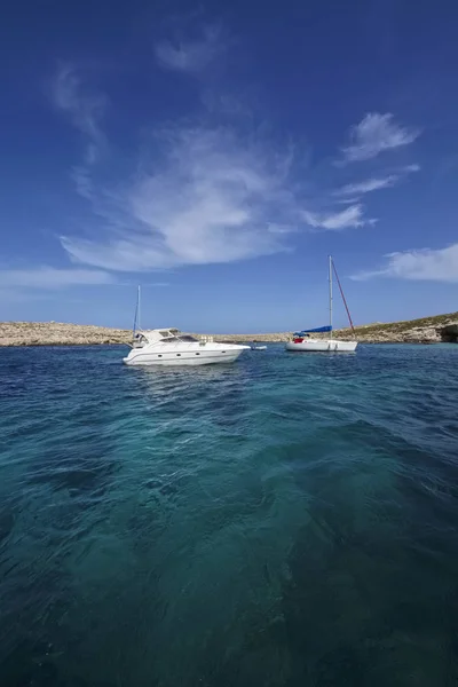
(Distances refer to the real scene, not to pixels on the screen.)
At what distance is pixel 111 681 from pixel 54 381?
23.3 meters

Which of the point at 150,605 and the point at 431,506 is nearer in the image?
the point at 150,605

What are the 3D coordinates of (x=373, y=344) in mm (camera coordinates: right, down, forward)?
(32478, 128, 71688)

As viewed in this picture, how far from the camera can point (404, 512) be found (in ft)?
19.3

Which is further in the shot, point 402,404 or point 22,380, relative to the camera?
point 22,380

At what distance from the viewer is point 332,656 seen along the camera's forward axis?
336 centimetres

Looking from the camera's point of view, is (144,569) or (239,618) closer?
(239,618)

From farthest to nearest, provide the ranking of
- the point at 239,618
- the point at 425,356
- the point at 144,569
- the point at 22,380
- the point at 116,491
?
the point at 425,356
the point at 22,380
the point at 116,491
the point at 144,569
the point at 239,618

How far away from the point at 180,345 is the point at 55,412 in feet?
52.5

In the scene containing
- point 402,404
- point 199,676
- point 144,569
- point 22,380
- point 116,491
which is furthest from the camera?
point 22,380

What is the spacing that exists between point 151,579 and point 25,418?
37.4 feet

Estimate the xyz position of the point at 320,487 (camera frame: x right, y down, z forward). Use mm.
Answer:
(1966, 3104, 6906)

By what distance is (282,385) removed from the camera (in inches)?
816

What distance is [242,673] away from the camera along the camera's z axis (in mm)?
3213

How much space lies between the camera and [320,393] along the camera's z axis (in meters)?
17.7

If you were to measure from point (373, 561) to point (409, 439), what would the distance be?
6.19 meters

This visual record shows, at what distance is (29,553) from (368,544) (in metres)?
5.39

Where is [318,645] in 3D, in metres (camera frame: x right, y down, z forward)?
(0.98, 3.29, 3.48)

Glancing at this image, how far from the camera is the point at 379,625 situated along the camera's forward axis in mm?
3660

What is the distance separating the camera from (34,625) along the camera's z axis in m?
3.81

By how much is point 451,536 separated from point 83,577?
572cm

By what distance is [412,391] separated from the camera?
59.2 feet

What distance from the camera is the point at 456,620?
12.1ft
